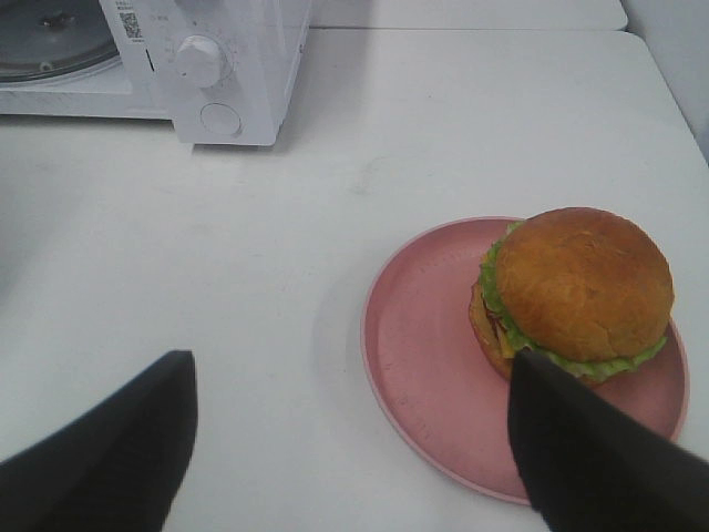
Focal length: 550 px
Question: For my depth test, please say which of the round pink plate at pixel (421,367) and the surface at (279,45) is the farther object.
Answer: Farther: the surface at (279,45)

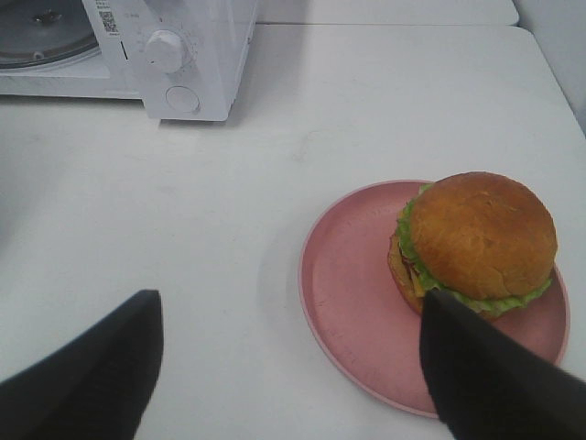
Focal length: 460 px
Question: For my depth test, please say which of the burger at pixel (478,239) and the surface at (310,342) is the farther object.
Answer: Farther: the surface at (310,342)

